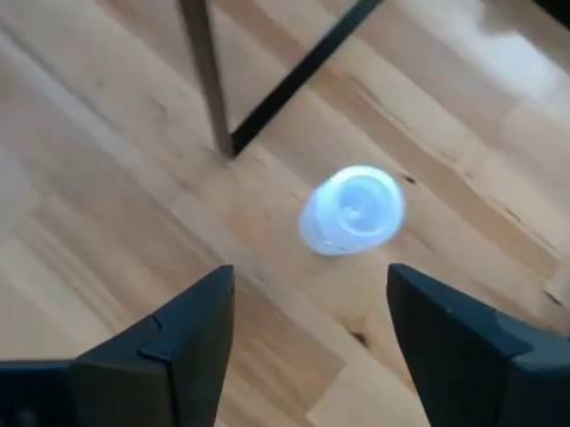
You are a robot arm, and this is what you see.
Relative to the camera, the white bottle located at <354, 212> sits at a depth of 0.145 meters.
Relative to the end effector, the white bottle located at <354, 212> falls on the right.
